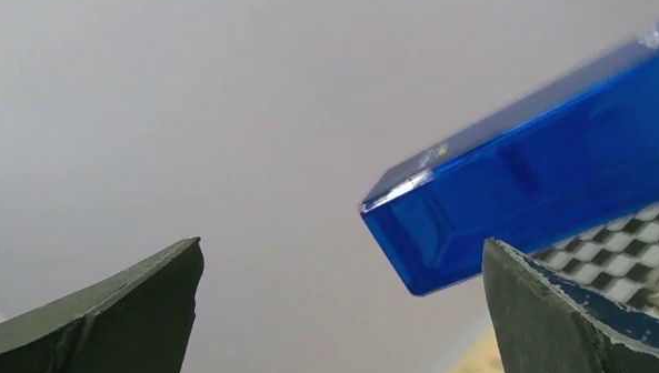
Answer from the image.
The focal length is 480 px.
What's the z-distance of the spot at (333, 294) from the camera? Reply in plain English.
The depth is 78.6 cm.
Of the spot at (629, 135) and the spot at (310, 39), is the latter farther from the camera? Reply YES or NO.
YES
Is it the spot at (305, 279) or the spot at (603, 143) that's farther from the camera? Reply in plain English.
The spot at (305, 279) is the more distant one.
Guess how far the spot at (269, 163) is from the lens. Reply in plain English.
It's 74.9 cm away.
